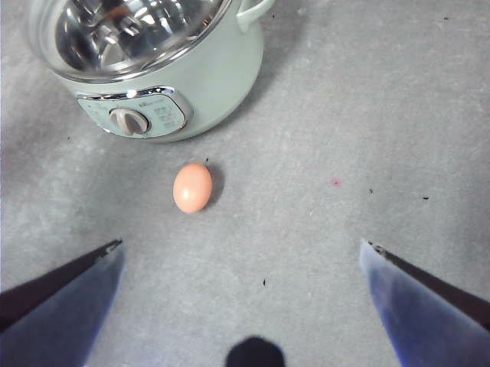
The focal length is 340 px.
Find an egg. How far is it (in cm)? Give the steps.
Location: (192, 187)
Endpoints: (193, 163), (193, 212)
Apparent size = 212 - 163 = 49 px
Actual size ≈ 5.6 cm
Distance = focal length · actual size / apparent size = 340 · 5.6 / 49 = 38.9 cm
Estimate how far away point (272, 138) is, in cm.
41.6
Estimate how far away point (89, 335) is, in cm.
10.1
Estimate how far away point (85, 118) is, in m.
0.495
